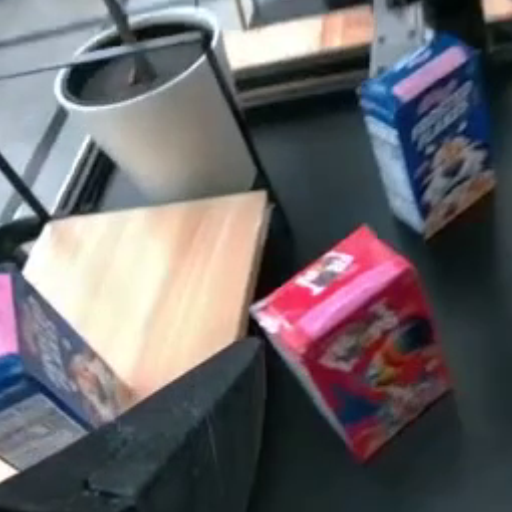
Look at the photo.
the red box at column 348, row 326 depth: 0.311 meters
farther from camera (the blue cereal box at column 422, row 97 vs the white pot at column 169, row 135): the white pot
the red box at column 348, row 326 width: 0.073 meters
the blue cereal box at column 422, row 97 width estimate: 0.081 meters
